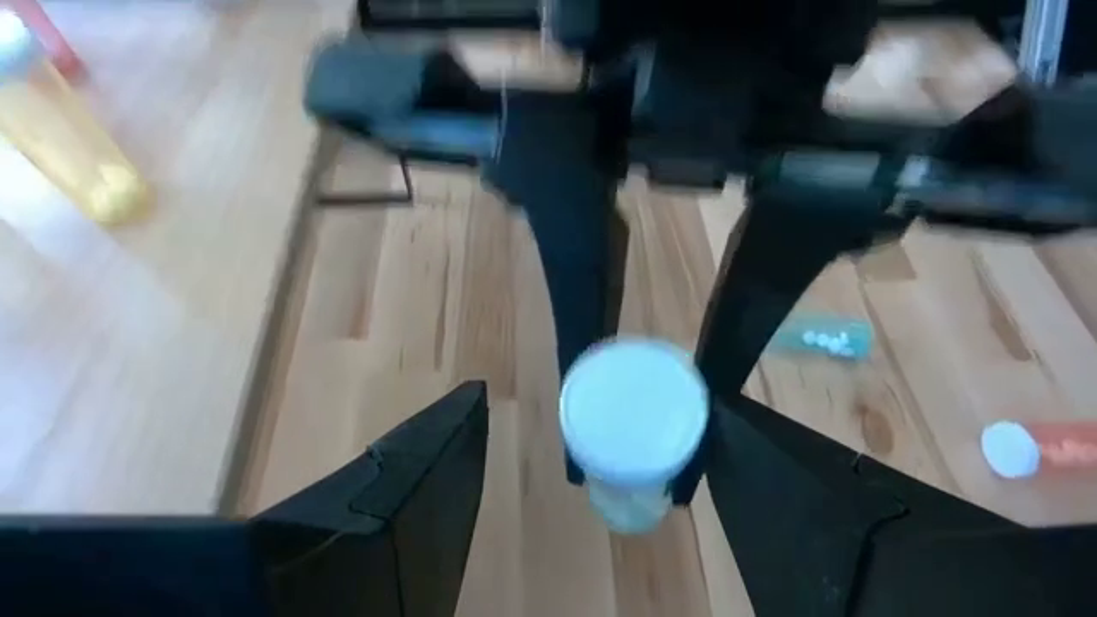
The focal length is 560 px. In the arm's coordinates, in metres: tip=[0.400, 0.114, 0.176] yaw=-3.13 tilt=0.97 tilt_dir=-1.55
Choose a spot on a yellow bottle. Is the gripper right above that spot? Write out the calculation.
Yellow bottle: pixel (52, 129)
Going straight down, the gripper lands at: (603, 410)
Error right in the image ≈ -0.161 m
Error up in the image ≈ 0.094 m
Image right, in the arm's axes = (cos(yaw), sin(yaw)) = (cos(-3.13), sin(-3.13)) = (-1.000, -0.012)
Image up, in the arm's axes = (-sin(yaw), cos(yaw)) = (0.012, -1.000)
Move = error right × image right + error up × image up = -0.161 × (-1.000, -0.012) + 0.094 × (0.012, -1.000) = (0.162, -0.092) m
Goal = tip + move = (0.400, 0.114) + (0.162, -0.092) = (0.562, 0.022) m
Length of the move = √(0.162² + (-0.092)²) = 0.186 m
Lined up (within 0.02 m)? 0.186 ≥ 0.02, so no
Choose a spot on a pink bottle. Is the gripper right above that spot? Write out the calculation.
Pink bottle: pixel (1031, 448)
Going straight down, the gripper lands at: (603, 410)
Error right in the image ≈ 0.228 m
Error up in the image ≈ 0.056 m, after correcting for the viewing angle (in raw pixels, the point is below the landing spot)
Image right, in the arm's axes = (cos(yaw), sin(yaw)) = (cos(-3.13), sin(-3.13)) = (-1.000, -0.012)
Image up, in the arm's axes = (-sin(yaw), cos(yaw)) = (0.012, -1.000)
Move = error right × image right + error up × image up = 0.228 × (-1.000, -0.012) + 0.056 × (0.012, -1.000) = (-0.227, -0.059) m
Goal = tip + move = (0.400, 0.114) + (-0.227, -0.059) = (0.173, 0.055) m
Length of the move = √((-0.227)² + (-0.059)²) = 0.235 m
Lined up (within 0.02 m)? 0.235 ≥ 0.02, so no
